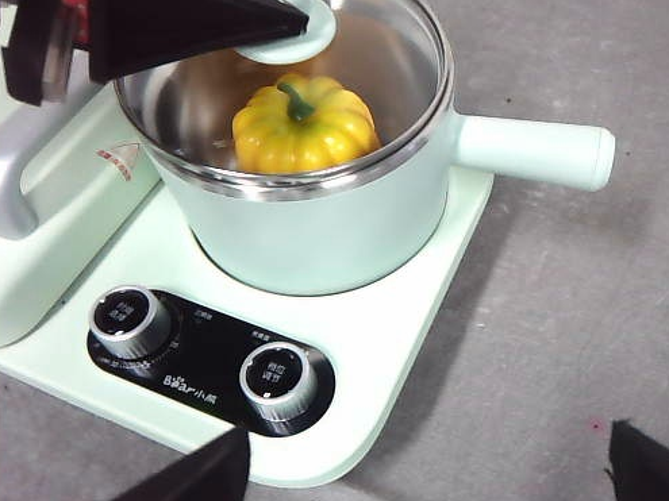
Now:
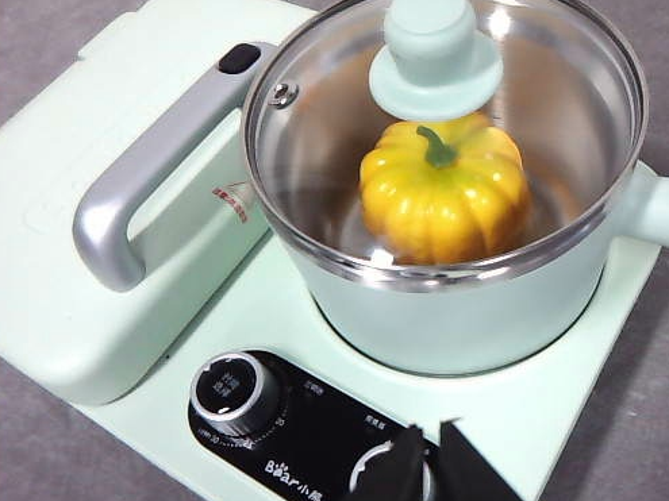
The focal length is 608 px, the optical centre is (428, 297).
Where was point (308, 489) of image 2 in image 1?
[204, 394]
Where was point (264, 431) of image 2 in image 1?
[159, 353]
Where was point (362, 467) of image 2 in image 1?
[250, 362]
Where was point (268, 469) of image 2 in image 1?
[166, 382]
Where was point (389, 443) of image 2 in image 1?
[274, 343]
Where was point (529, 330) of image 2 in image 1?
[383, 244]
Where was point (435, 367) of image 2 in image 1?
[310, 286]
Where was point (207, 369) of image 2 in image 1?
[102, 301]
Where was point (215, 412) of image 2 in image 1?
[112, 334]
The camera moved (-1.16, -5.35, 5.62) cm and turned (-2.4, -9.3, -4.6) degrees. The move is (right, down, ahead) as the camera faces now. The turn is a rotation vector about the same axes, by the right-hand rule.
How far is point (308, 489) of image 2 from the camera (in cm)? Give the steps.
Match in image 1: (204, 394)
Lens distortion: small
Corrected for the turn = (204, 394) rotated by (2.4, 9.3, 4.6) degrees = (306, 351)
Parallax in y = 351 - 489 = -138 px
Pixels from centre = 351 - 297 = 54 px
Depth = (focal length · move down - pixels from centre · move ahead) / parallax = (608 · (-5.35) - 54 · 5.62) / (-138) = (-3252.8 - 303.48) / (-138) = -3556.28 / (-138) = 25.8 cm
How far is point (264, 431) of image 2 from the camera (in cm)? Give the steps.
Match in image 1: (159, 353)
Lens distortion: small
Corrected for the turn = (159, 353) rotated by (2.4, 9.3, 4.6) degrees = (268, 308)
Parallax in y = 308 - 431 = -123 px
Pixels from centre = 308 - 297 = 11 px
Depth = (focal length · move down - pixels from centre · move ahead) / parallax = (608 · (-5.35) - 11 · 5.62) / (-123) = (-3252.8 - 61.82) / (-123) = -3314.62 / (-123) = 26.9 cm
